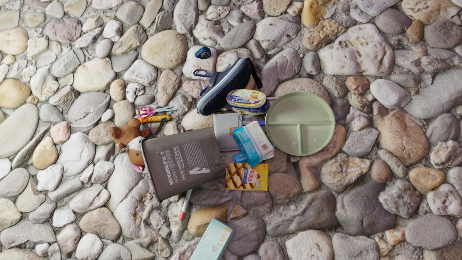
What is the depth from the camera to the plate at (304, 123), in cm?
110.8
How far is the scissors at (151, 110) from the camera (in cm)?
122.9
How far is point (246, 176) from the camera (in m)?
1.068
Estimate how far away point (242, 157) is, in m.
1.106
